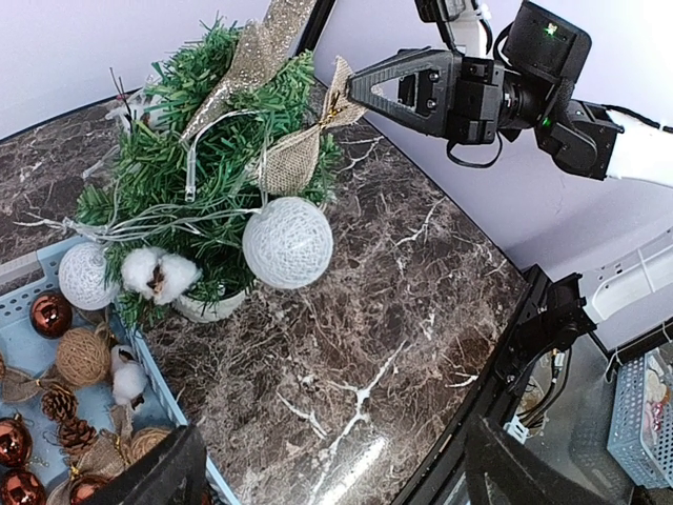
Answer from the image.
On the horizontal interval spanning the centers of the white yarn ball at (288, 242) and the cotton boll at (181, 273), which end, left or right, is the cotton boll at?

Left.

Is `depth(the glittery gold topper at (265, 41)) - depth(the cotton boll)` negative or positive?

Negative.

On a slide of this picture viewed from its reverse side, which way from the cotton boll is the white yarn ball at (288, 242), right or left?

Left.

To drag the twine ball at (82, 352) away from the centre of the photo, which way should it be pulled, right or left?

Left.

Suppose scene points in front of the lens get negative z values. Which object's z is the maximum of the two, the glittery gold topper or the twine ball at (82, 352)?

The glittery gold topper.

If a robot that mixes up left and right were told to grab the one on the right in this view, which of the glittery gold topper or the twine ball at (82, 352) would it grab?

The twine ball.

